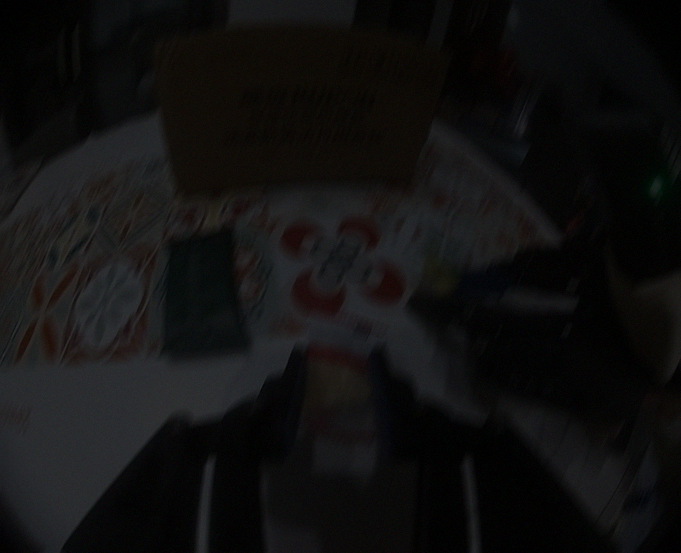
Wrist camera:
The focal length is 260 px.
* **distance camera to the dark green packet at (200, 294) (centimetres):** 14
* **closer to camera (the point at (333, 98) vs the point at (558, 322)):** point at (558, 322)
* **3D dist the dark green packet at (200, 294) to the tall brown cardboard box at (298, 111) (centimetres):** 15
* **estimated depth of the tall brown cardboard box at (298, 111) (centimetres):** 16
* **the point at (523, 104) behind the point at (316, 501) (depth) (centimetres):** 182
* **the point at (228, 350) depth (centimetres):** 13
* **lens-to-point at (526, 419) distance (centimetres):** 13
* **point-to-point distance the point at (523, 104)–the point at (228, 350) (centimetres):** 367
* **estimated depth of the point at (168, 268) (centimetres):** 15
